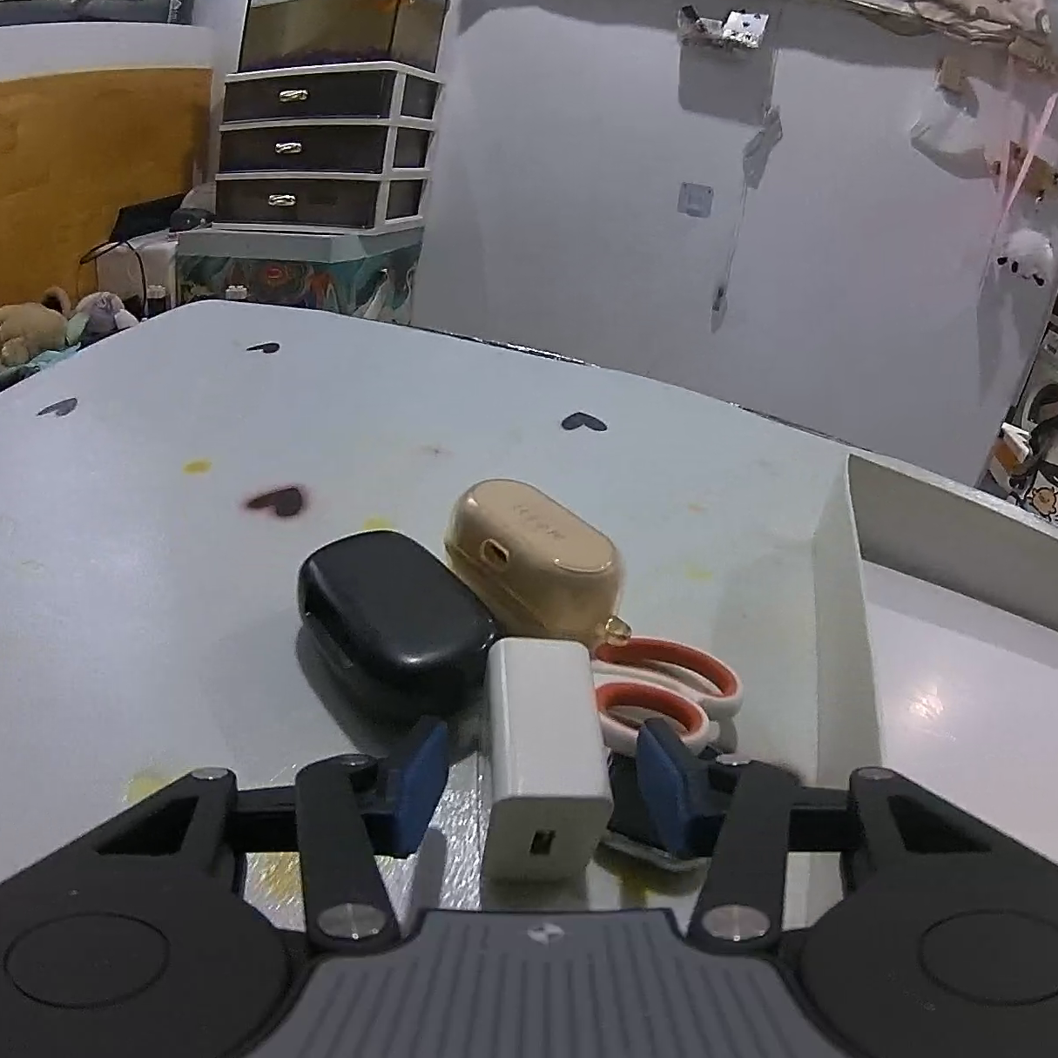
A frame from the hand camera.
Give me the range from the camera to the white tray. Report lengths in inches. Digits only.
8.6

Quick check: width of the white charger block (inches)? Digits only.
1.1

What's the as-the-crow-flies distance from the black case seen at 394,616 to the beige earbud case seen at 533,555 (inches)? Digits only.
2.0

Which would the camera see as farther away: the beige earbud case seen at 533,555 or the white charger block?
beige earbud case

What's the biggest dimension of the white charger block (inches)? Digits only.
2.6

